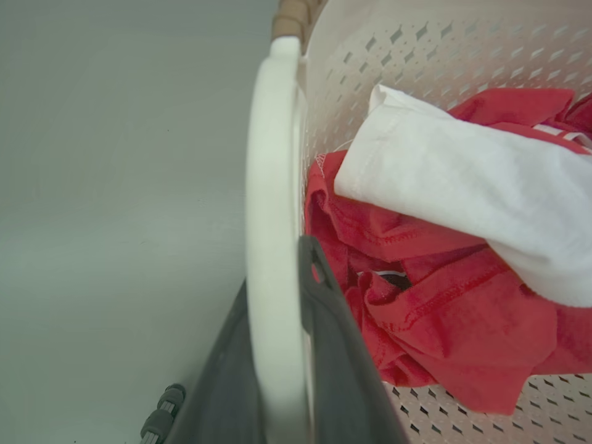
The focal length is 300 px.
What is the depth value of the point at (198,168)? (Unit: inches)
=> 14.1 in
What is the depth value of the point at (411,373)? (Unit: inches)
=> 6.9 in
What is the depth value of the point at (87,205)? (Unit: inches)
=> 13.2 in
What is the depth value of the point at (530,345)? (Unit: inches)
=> 5.6 in
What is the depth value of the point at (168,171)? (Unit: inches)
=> 13.9 in
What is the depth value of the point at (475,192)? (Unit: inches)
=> 5.0 in
